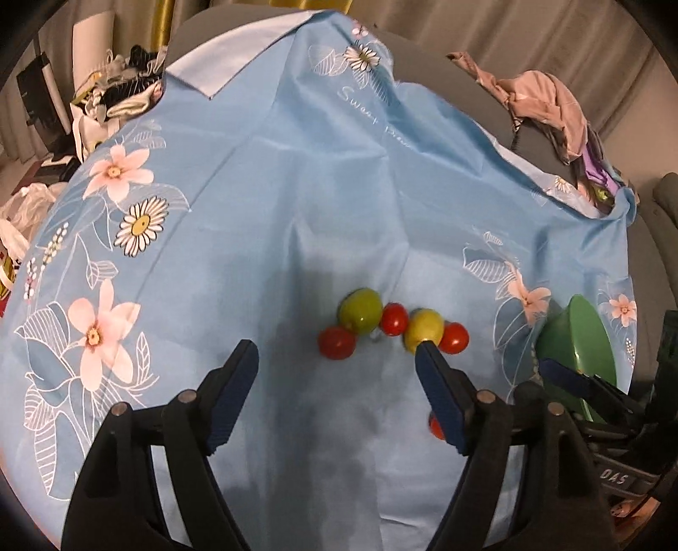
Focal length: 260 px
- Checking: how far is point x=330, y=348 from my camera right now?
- 18.7 cm
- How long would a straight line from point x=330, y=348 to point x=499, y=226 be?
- 37.3 cm
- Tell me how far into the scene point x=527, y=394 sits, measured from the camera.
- 11.3 cm
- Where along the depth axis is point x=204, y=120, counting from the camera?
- 30.0 cm
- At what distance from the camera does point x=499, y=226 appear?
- 38.3 cm
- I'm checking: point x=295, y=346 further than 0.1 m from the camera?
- yes
